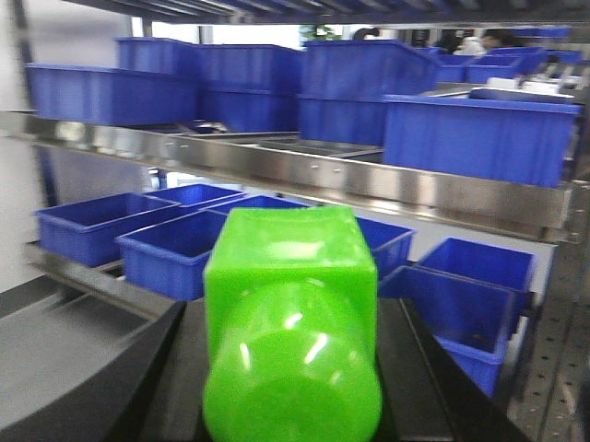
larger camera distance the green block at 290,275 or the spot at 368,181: The spot at 368,181
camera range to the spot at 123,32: 2.12 m
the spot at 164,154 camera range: 1.27 m
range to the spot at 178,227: 1.76 m
